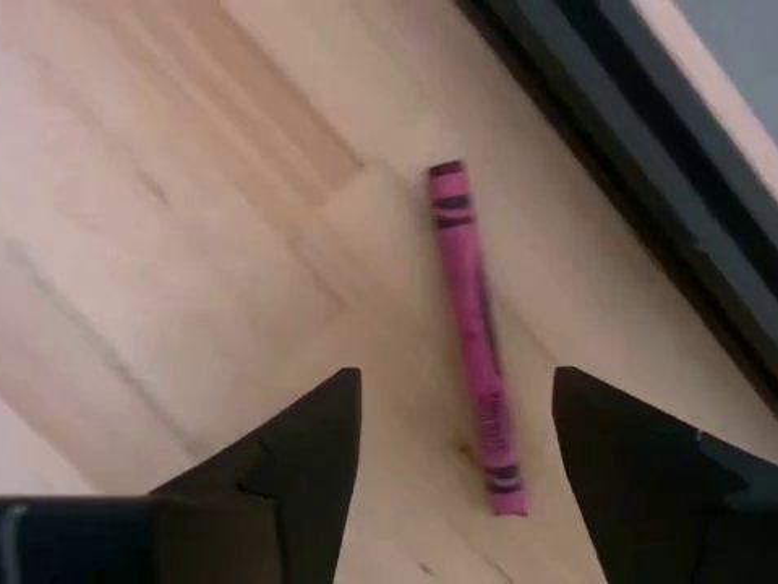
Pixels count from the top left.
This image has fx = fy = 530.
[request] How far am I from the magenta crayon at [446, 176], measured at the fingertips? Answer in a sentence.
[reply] Distance from the claw tips to the magenta crayon at [446, 176] is estimated at 4.4 cm.
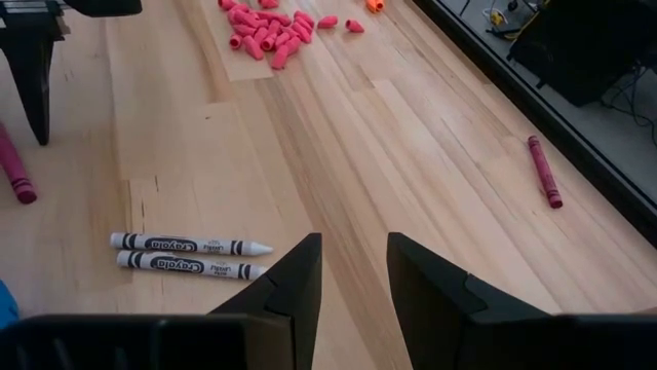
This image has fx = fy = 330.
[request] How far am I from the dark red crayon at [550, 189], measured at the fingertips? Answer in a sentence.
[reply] Distance from the claw tips to the dark red crayon at [550, 189] is estimated at 26.0 cm.
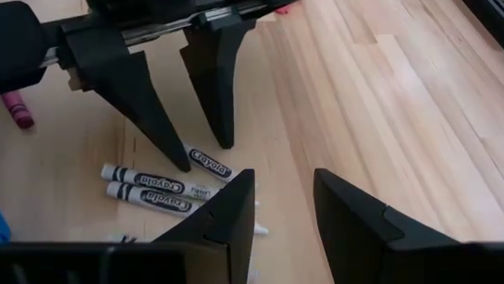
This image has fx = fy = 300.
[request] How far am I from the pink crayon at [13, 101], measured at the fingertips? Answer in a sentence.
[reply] Distance from the claw tips to the pink crayon at [13, 101] is estimated at 18.1 cm.
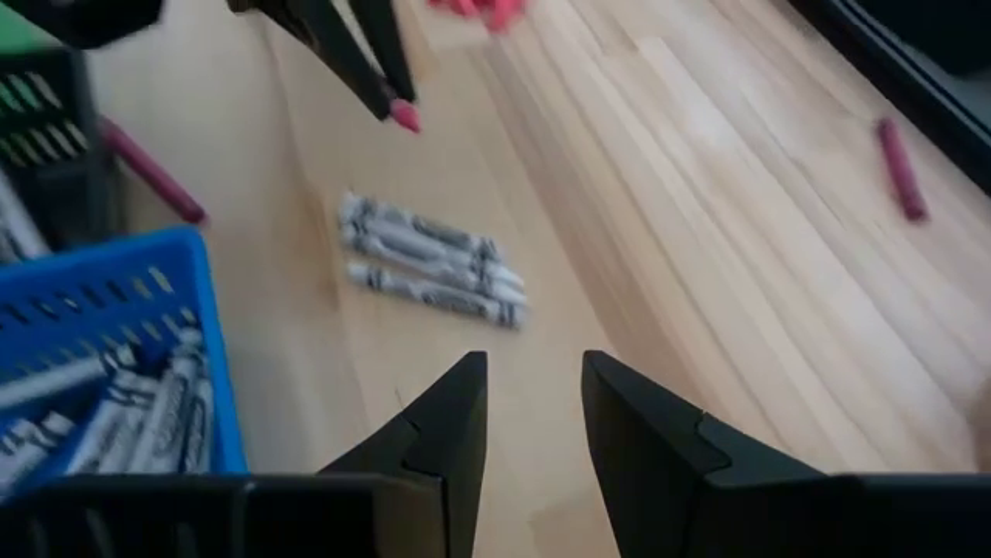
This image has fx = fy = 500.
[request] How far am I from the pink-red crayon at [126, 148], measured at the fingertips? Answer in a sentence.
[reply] Distance from the claw tips to the pink-red crayon at [126, 148] is estimated at 24.9 cm.
